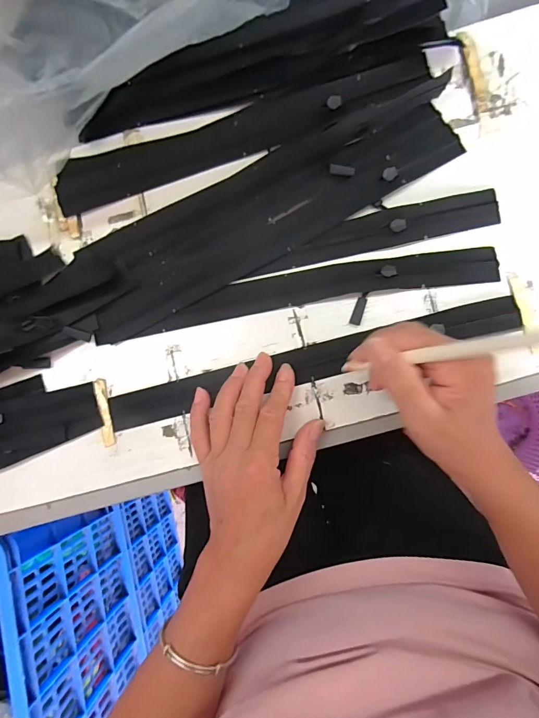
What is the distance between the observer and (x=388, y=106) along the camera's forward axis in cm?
33.0

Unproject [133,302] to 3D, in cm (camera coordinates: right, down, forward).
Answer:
(-12.1, -5.0, 34.7)

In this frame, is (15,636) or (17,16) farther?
(15,636)

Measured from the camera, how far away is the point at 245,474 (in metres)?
0.286

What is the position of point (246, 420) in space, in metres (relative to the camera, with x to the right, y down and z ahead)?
(-0.018, 0.048, 0.307)

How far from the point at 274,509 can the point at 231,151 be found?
0.313 metres

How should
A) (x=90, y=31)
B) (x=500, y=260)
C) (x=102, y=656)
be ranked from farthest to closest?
1. (x=102, y=656)
2. (x=500, y=260)
3. (x=90, y=31)

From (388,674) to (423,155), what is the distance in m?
0.402

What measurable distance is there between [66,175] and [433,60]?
34.6 centimetres

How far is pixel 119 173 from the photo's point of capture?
36.2cm

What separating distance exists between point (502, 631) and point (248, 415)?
0.272m

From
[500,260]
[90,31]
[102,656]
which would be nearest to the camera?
[90,31]

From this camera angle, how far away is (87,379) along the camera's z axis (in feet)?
1.154

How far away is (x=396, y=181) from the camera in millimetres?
340

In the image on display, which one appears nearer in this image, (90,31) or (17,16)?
(90,31)

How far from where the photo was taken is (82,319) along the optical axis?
0.345m

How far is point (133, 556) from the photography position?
0.816 metres

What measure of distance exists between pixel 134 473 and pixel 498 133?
0.434 m

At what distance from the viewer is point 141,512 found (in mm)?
886

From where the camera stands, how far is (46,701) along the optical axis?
1.678 feet

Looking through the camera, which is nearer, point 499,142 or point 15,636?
point 499,142

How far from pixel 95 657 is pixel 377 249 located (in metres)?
0.739

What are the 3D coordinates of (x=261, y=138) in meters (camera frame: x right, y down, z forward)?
(-0.007, -0.201, 0.359)
